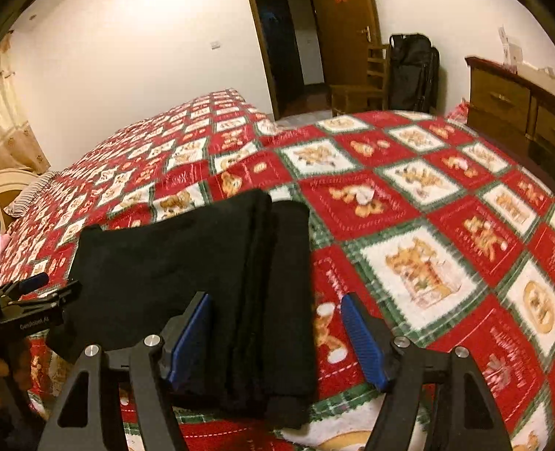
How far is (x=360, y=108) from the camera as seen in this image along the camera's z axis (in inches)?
66.08

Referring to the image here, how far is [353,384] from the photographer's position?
0.089 m

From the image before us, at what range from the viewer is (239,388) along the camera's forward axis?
86mm

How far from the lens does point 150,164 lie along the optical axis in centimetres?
44.4

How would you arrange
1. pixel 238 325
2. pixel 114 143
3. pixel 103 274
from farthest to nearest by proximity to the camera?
pixel 114 143 > pixel 103 274 > pixel 238 325

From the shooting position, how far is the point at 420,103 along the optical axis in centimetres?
119.6

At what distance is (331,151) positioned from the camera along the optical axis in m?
0.284

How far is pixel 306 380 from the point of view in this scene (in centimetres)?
8.8

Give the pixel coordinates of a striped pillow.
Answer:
(31,196)

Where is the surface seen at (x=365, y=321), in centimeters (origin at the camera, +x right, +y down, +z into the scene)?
(3.7, 4.0, 8.4)

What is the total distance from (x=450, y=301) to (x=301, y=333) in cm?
10.5

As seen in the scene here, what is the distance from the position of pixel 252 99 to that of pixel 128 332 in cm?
253.1

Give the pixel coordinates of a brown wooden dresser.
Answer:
(512,100)

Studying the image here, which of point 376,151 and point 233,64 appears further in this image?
point 233,64

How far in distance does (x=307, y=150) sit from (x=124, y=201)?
32.2cm

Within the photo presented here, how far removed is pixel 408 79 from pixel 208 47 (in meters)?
1.857

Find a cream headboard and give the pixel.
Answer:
(1,192)

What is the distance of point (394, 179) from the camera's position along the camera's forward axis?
229mm

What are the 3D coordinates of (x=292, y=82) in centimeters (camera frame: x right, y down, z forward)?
(26.9, -259.9, 348.4)

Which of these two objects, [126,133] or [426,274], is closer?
[426,274]
